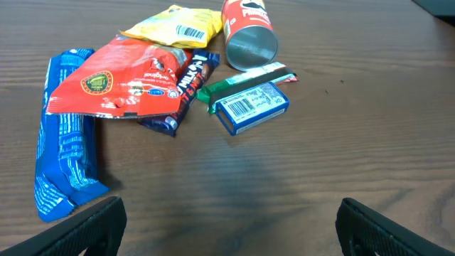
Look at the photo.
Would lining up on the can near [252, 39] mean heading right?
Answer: Yes.
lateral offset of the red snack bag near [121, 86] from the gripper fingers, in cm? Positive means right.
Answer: -10.0
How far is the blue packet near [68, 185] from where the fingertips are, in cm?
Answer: 14.8
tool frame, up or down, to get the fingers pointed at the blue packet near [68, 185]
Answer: down
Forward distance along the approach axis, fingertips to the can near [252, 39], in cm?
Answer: 23.2
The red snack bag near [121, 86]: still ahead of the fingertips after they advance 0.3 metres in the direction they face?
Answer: No.
